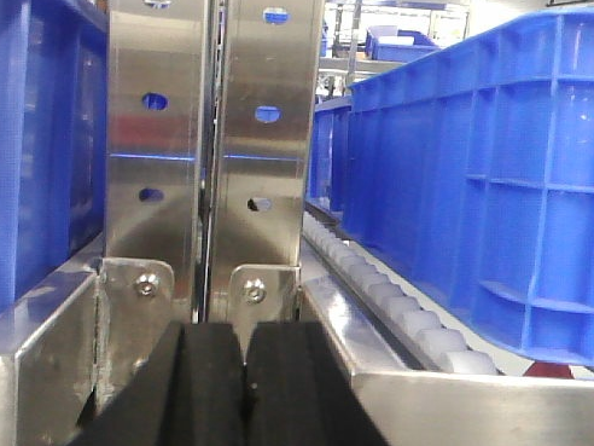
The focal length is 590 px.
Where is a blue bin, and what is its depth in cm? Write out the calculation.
Pixel: (490, 154)
Opposite edges: (488, 32), (488, 339)
Apparent span = 339 − 32 = 307 px
Real span ≈ 15.0 cm
Distance = focal length × real span ÷ apparent span = 590 × 15.0 ÷ 307 = 28.8 cm
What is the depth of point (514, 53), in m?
0.27
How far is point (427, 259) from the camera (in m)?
0.36
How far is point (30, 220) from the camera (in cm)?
28.3
